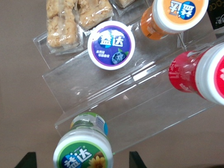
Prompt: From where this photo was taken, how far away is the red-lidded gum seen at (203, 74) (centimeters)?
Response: About 12.8 centimeters

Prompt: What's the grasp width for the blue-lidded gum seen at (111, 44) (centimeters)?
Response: About 5.4 centimeters

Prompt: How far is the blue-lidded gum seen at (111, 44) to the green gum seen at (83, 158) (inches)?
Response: About 4.9 inches

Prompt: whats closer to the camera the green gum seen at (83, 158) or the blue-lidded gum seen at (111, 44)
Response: The green gum

